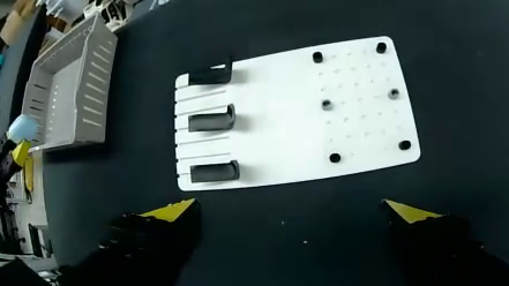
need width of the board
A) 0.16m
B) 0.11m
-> A
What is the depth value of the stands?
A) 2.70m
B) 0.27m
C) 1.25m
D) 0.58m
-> B
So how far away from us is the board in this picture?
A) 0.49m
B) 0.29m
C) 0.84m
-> B
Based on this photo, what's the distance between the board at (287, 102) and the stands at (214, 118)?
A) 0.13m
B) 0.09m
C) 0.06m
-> B
